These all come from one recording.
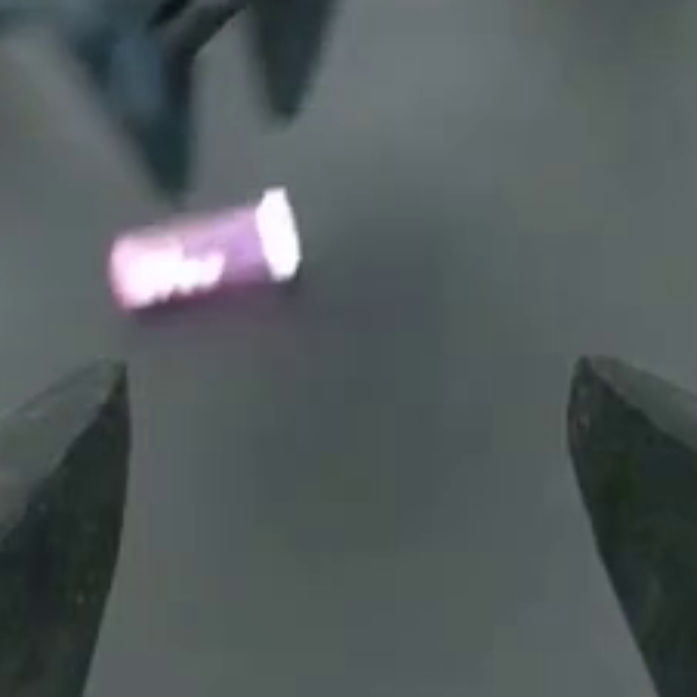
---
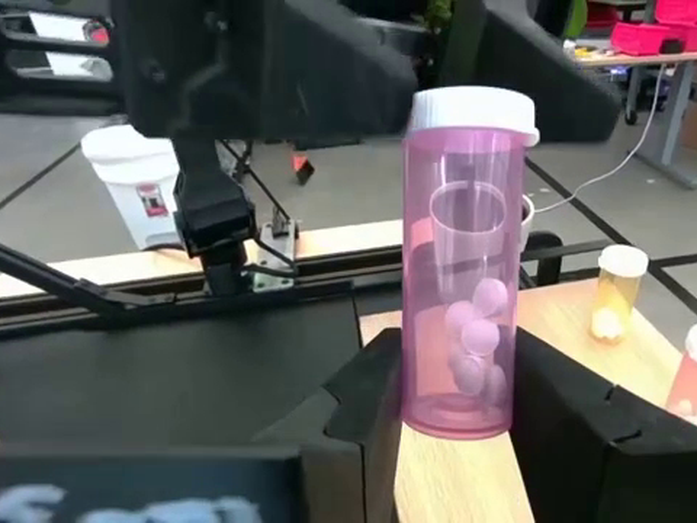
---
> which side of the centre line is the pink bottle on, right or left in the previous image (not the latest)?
left
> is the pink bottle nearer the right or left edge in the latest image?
right
